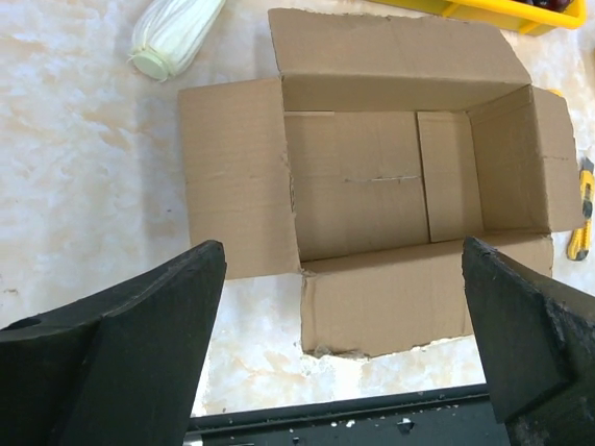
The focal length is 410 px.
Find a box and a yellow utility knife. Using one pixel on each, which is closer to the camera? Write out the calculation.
Box: pixel (401, 138), depth ≈ 47.1 cm
Yellow utility knife: pixel (579, 243), depth ≈ 54.7 cm
Comparison: 47.1 < 54.7
Closer: box
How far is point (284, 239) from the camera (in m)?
0.31
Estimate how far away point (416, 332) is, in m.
0.35
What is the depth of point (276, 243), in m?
0.31
